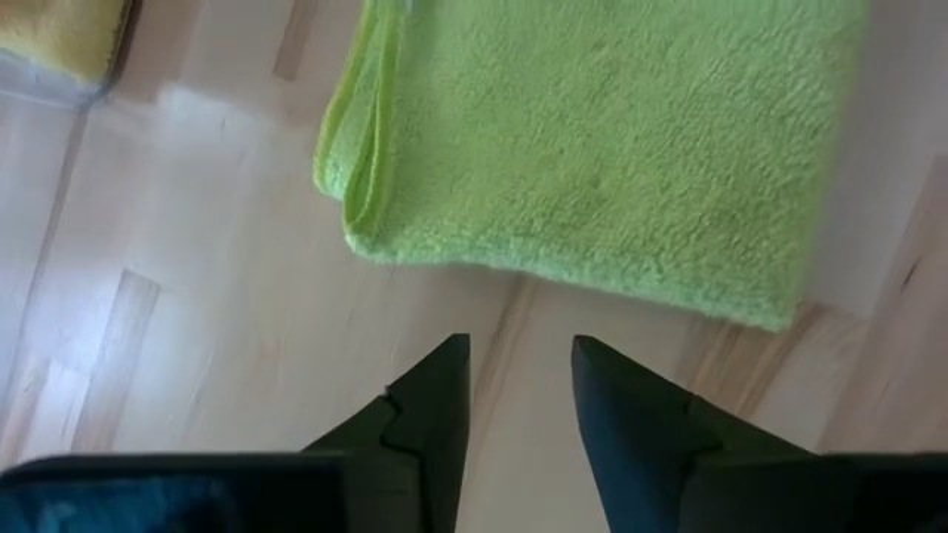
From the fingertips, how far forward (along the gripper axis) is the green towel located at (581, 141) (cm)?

5.3 cm

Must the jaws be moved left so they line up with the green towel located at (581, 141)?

Nope

